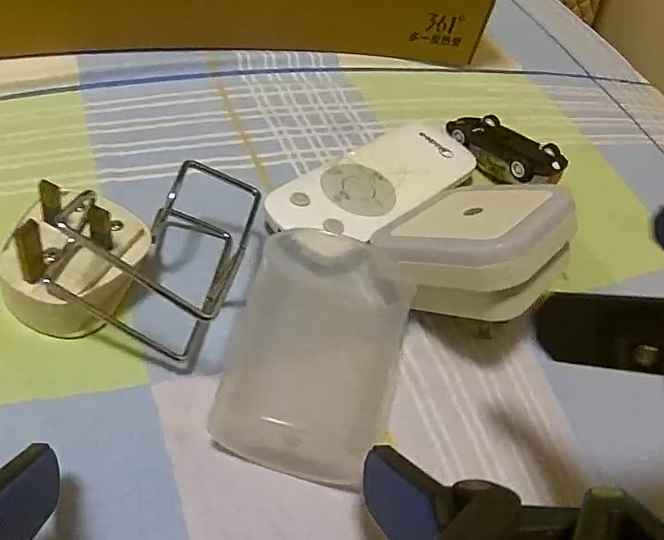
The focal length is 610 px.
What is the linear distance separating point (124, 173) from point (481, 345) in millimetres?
160

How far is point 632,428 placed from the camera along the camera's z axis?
220mm

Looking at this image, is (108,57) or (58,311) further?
(108,57)

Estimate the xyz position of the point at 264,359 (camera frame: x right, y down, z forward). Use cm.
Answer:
(-2.0, 2.7, 18.1)

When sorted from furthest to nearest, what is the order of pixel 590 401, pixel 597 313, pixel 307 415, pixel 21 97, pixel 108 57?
pixel 108 57 > pixel 21 97 > pixel 590 401 > pixel 307 415 > pixel 597 313

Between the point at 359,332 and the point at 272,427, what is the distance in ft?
0.151

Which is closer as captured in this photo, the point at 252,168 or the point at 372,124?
the point at 252,168

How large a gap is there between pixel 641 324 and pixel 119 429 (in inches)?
5.87

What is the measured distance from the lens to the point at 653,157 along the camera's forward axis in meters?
0.370

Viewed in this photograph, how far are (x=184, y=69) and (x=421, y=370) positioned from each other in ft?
0.644

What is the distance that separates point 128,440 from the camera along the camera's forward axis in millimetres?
169

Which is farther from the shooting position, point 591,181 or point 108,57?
point 591,181

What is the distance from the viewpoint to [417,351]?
0.218m

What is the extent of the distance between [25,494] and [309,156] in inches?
7.94

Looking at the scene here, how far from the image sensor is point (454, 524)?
0.288 feet

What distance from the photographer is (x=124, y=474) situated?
16.2cm

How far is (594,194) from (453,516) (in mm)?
267

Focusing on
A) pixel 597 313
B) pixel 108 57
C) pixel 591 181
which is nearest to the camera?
pixel 597 313

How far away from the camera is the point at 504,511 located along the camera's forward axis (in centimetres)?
9.2

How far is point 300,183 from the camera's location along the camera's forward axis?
0.241 metres

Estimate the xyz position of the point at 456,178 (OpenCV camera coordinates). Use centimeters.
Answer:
(5.7, -4.1, 27.0)

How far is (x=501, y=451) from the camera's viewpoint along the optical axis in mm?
199

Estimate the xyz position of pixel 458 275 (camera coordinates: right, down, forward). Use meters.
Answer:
(0.041, 0.001, 0.193)
